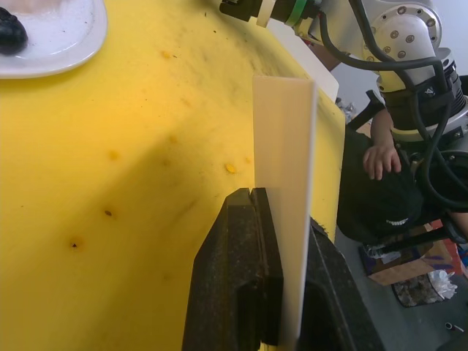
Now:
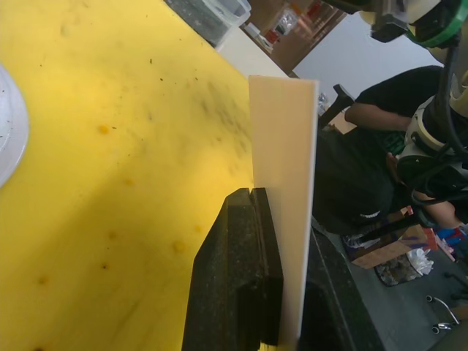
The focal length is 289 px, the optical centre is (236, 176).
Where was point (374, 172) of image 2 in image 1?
[403, 179]
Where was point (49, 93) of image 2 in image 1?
[120, 13]
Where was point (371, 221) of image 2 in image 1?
[395, 231]
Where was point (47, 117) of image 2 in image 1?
[118, 31]
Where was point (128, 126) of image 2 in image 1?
[186, 59]
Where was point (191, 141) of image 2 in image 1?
[241, 88]
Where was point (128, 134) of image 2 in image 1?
[186, 65]
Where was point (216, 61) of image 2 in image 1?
[262, 32]
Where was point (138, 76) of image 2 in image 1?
[195, 23]
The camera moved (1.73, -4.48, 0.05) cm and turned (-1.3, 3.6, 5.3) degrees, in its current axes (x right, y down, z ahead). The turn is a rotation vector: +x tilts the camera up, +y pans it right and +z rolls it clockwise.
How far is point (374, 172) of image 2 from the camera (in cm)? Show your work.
Same point in image 1: (403, 179)
Lens distortion: small
Without the rotation = (403, 179) rotated by (1.3, -3.6, -5.3) degrees = (379, 158)
Parallax in y = 158 − 172 = -14 px
Pixels from centre = 158 − 176 = -18 px
Depth = (focal length × move down − pixels from centre × move ahead) / parallax = (289 × (-4.48) − (-18) × 0.05) / (-14) = (-1294.72 − (-0.9)) / (-14) = -1293.82 / (-14) = 92.4 cm
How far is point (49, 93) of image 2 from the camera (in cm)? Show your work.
Same point in image 1: (120, 13)
Lens distortion: small
Without the rotation = (120, 13) rotated by (1.3, -3.6, -5.3) degrees = (81, 12)
Parallax in y = 12 − 93 = -81 px
Pixels from centre = 12 − 176 = -164 px
Depth = (focal length × move down − pixels from centre × move ahead) / parallax = (289 × (-4.48) − (-164) × 0.05) / (-81) = (-1294.72 − (-8.2)) / (-81) = -1286.52 / (-81) = 15.9 cm
